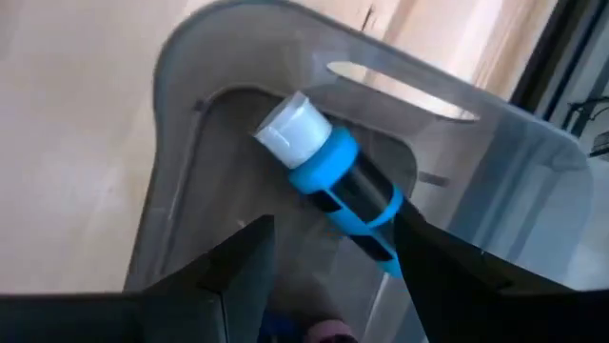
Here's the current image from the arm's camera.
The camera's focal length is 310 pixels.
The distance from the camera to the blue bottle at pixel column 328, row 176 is 12.3cm.
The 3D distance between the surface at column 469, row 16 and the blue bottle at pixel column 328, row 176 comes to 13.1cm.
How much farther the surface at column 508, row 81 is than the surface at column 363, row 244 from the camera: 4.9cm.
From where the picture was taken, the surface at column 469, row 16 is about 17.2cm away.
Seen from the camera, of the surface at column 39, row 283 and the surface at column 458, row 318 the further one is the surface at column 39, row 283.
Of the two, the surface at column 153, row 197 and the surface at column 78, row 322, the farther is the surface at column 153, row 197.
